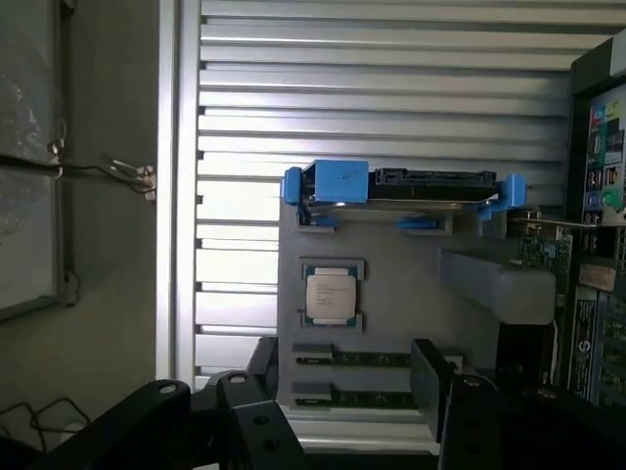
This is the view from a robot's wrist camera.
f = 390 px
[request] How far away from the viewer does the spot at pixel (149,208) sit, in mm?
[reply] Roughly 1169mm.
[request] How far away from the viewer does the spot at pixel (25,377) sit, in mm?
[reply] Roughly 1228mm.
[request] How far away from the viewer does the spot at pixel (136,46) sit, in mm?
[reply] Roughly 1134mm.
